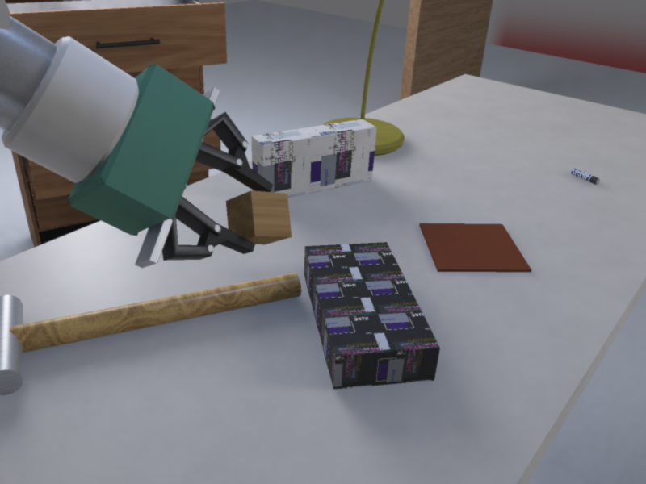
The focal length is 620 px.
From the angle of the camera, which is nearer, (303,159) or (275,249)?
(275,249)

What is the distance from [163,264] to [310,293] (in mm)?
176

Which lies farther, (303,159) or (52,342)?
(303,159)

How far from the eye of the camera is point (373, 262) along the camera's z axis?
63.9 centimetres

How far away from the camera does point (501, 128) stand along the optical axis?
1.13m

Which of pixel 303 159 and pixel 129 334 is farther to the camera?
pixel 303 159

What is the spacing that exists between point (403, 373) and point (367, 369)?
34mm

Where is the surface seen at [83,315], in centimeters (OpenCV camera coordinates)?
(-21.9, 6.7, 56.5)

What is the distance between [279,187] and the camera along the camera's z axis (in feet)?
2.73

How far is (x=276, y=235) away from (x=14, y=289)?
0.36 metres

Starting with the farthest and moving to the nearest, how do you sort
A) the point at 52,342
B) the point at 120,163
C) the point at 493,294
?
the point at 493,294 > the point at 52,342 > the point at 120,163

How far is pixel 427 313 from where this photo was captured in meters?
0.63

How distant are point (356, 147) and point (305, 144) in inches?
3.26

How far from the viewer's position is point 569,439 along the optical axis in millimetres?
1450

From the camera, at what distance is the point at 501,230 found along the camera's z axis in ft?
2.58

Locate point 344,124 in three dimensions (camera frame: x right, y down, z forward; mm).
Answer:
(30, -166, 870)

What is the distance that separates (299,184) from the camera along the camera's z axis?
0.85 meters

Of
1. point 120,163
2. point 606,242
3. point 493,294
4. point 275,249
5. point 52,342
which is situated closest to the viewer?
point 120,163

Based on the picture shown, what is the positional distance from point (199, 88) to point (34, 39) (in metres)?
1.60

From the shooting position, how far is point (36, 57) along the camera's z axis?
1.078 ft

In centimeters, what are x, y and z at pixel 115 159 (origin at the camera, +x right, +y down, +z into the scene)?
(-11.7, -4.7, 34.9)

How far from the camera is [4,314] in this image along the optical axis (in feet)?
1.84

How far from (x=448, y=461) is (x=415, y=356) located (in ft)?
0.30
